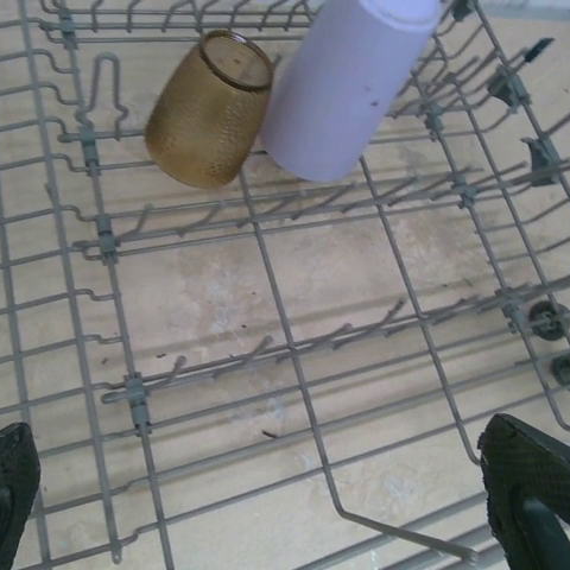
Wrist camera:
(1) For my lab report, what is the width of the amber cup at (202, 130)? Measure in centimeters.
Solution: about 6.3 cm
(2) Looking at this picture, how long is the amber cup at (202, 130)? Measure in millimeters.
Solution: about 97 mm
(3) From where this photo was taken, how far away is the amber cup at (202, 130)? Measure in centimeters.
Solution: about 28.5 cm
